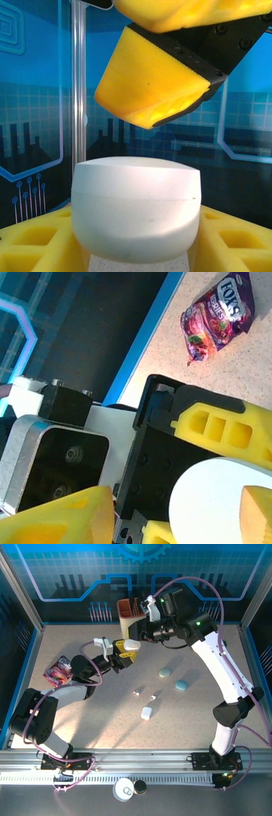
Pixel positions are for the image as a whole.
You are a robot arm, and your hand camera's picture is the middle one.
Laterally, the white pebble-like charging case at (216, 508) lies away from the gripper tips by 1.4 centimeters right.
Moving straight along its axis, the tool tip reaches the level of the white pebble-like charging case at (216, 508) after 1.7 centimeters.
